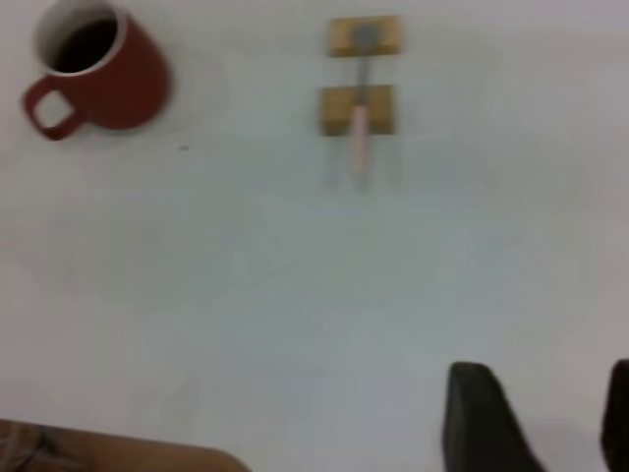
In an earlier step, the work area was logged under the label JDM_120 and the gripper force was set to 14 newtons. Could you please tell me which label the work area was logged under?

The work area was logged under the label JDM_120.

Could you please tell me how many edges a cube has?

Twelve edges

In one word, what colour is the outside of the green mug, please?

Red

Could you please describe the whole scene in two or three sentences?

A pale tabletop holds a mug near the upper left and a spoon-like utensil resting across two small blocks near the top. Dark gripper fingers reach in at the lower right. Part of a brown, curved object shows at the lower left.

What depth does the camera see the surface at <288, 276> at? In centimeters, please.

49.2 cm

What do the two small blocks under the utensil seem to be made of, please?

Probably wood

